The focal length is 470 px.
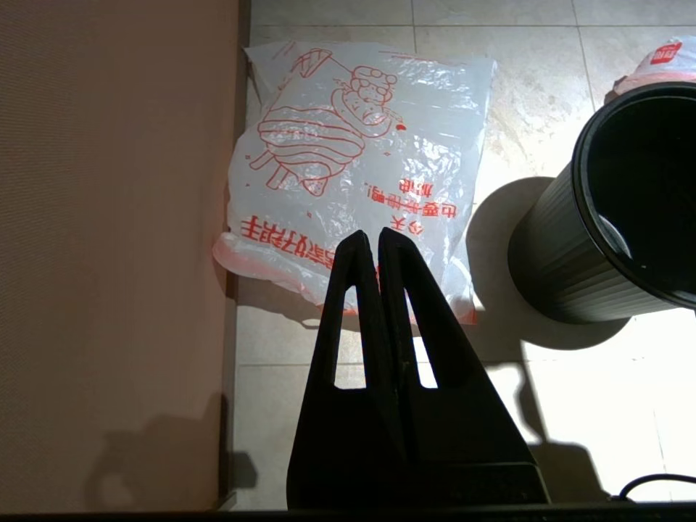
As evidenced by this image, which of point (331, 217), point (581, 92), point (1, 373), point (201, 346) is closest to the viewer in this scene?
point (1, 373)

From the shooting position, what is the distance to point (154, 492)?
0.406m

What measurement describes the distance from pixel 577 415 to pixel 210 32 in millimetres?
744

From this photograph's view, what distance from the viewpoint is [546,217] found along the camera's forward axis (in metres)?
0.603

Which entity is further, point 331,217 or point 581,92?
point 581,92

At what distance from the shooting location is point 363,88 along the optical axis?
2.473 feet

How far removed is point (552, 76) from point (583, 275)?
550 mm

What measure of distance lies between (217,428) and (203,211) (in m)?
0.292

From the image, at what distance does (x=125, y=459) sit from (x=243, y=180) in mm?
375

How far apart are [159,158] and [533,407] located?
0.619m

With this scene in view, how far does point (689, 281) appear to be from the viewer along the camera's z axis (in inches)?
24.28

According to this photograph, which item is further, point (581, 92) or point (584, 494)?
point (581, 92)

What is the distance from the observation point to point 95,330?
0.303 m

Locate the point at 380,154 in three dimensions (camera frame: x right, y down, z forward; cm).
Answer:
(4.7, -15.7, 70.9)

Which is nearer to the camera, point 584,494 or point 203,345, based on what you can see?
point 203,345

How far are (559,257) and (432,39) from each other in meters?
0.579

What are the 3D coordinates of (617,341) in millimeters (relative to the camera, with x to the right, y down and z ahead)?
(419, 126, 754)

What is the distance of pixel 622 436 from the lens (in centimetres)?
70.9

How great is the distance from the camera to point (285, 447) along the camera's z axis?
2.311 ft

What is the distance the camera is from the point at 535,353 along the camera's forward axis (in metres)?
0.744

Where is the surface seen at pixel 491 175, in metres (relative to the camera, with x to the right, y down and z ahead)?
(0.253, -0.151, 0.853)

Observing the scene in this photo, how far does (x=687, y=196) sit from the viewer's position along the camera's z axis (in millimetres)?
651

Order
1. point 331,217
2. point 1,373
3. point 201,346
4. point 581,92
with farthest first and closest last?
point 581,92 → point 331,217 → point 201,346 → point 1,373
